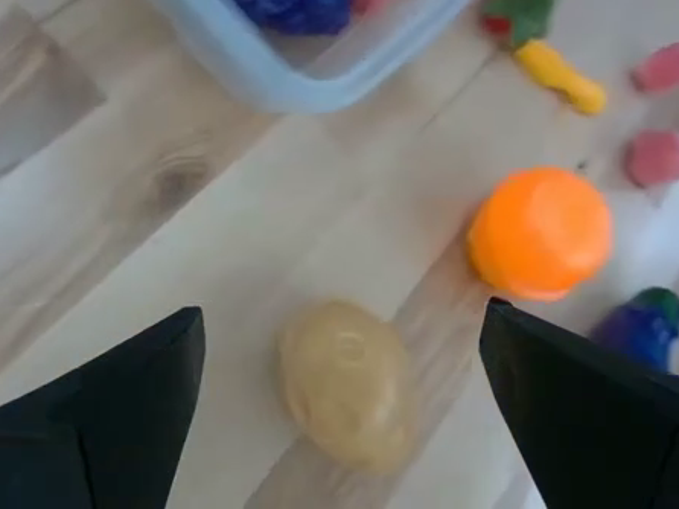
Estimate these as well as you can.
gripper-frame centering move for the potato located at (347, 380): Right: 0.6 centimetres; down: 3.8 centimetres.
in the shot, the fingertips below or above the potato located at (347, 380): Above.
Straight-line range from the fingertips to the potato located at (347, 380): 5.0 centimetres.
